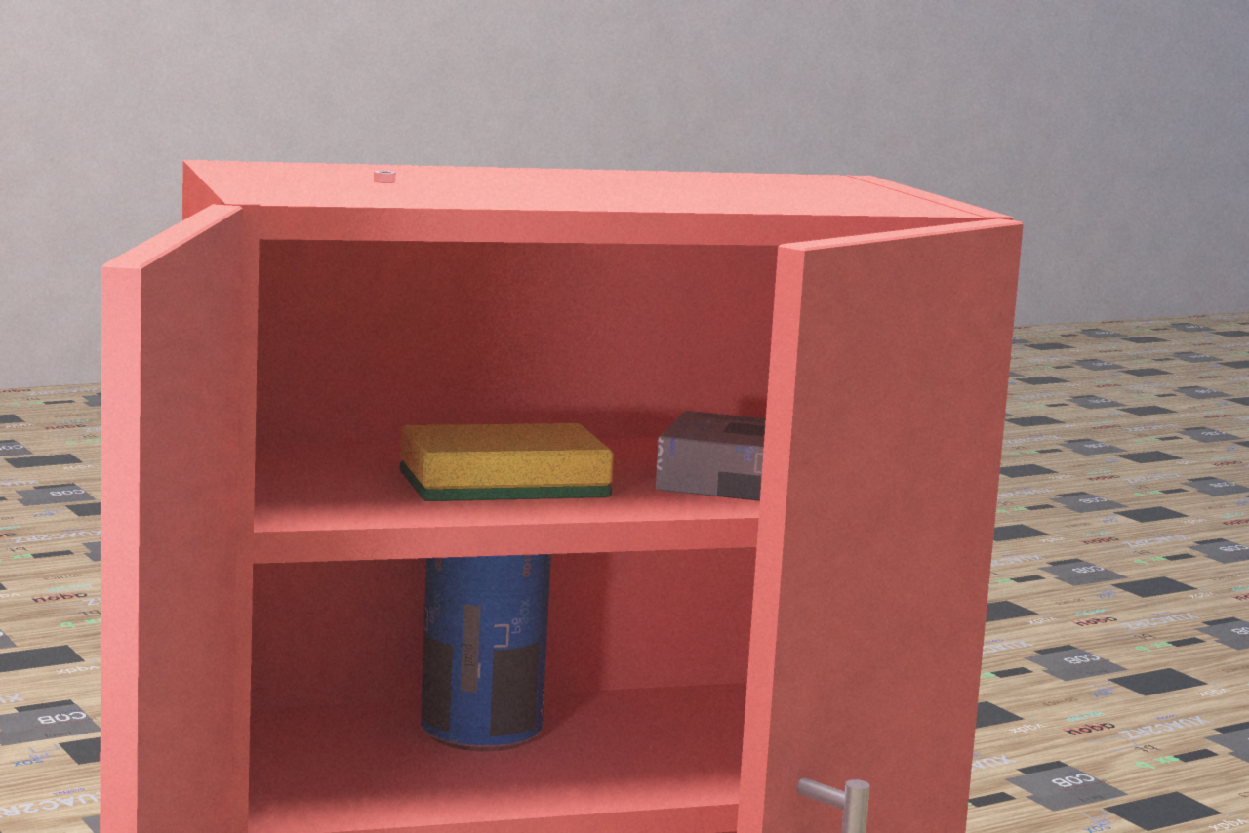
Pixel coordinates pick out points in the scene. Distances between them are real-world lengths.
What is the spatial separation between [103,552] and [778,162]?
11.068 feet

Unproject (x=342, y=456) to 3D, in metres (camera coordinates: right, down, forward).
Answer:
(-0.148, 0.021, 1.143)

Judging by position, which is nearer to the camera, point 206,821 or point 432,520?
point 206,821

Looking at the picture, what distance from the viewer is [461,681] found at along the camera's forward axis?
1.139m

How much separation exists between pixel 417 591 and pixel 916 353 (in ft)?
1.132

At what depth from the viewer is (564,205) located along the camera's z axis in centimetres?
102.4

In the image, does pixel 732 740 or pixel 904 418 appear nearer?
pixel 904 418

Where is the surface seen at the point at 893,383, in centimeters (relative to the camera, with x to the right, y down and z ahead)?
(12.3, -1.5, 99.6)

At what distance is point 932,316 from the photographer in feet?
3.319

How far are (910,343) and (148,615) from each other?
0.375 meters

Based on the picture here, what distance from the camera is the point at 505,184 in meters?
1.094

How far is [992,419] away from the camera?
3.519 ft

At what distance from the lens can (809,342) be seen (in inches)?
36.93

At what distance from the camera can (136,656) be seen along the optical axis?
2.658ft

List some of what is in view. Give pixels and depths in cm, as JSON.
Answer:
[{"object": "nut", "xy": [384, 177], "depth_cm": 107.0}]

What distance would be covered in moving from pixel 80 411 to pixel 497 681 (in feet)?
7.441

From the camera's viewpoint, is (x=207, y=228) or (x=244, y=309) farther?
(x=244, y=309)

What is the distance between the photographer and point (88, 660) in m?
2.188
